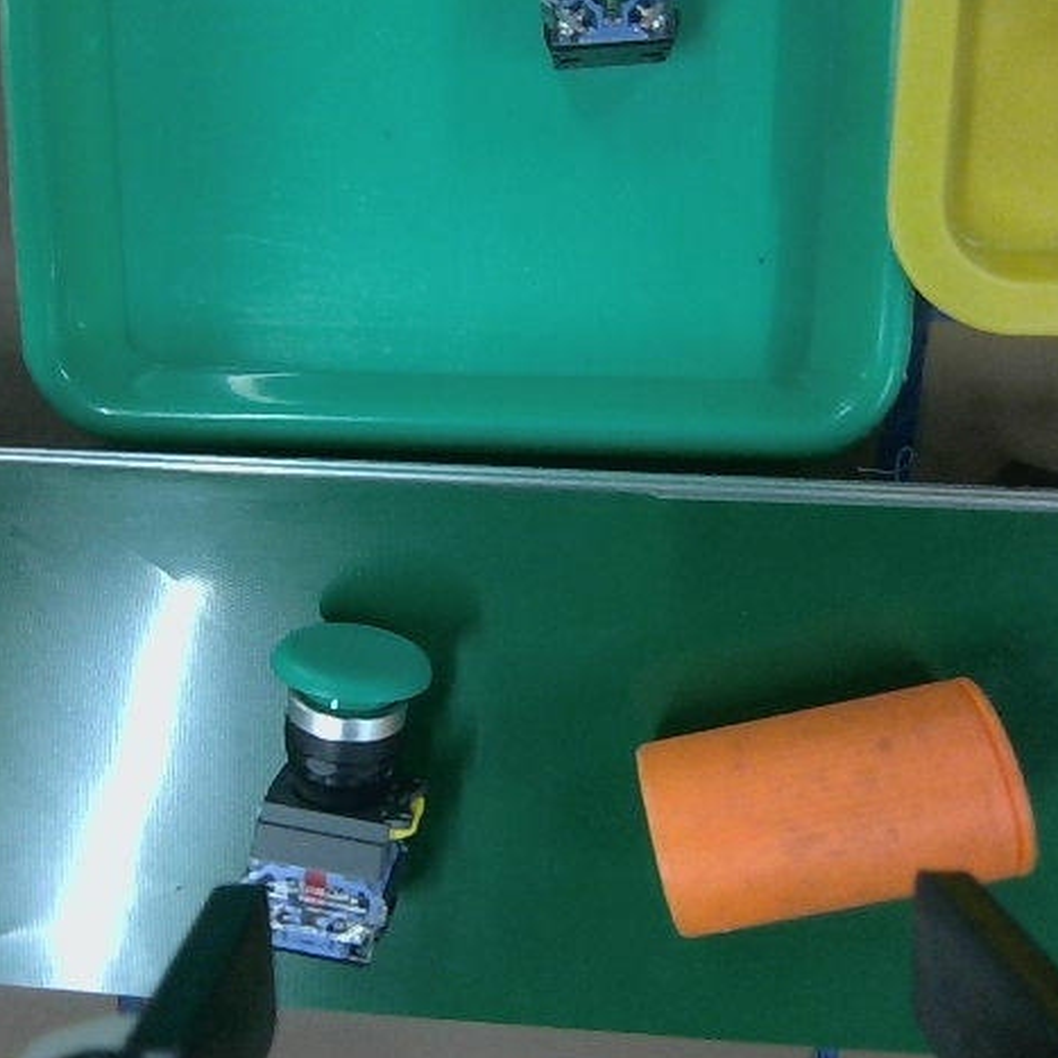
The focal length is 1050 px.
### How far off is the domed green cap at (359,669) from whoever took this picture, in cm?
25.3 centimeters

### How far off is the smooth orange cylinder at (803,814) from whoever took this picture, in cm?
23.1 centimeters

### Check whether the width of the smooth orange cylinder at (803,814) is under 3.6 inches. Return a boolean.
true

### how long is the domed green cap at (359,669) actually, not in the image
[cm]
3.8 centimeters

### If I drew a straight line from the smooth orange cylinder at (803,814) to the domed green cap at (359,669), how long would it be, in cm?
10.7 centimeters

